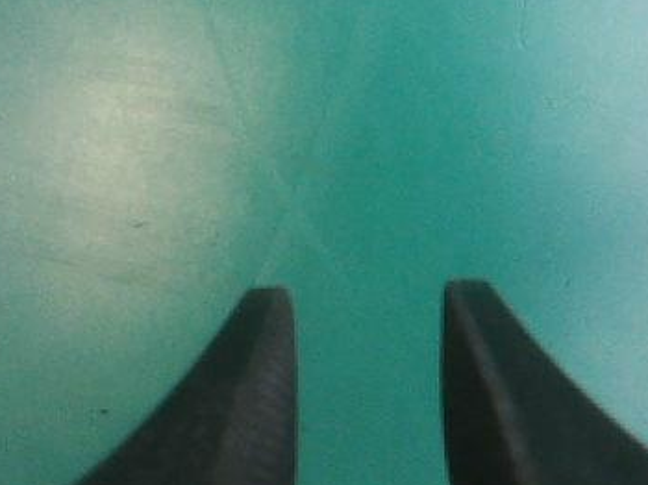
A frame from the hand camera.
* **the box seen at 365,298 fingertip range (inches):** 4.0
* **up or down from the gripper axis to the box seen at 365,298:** down
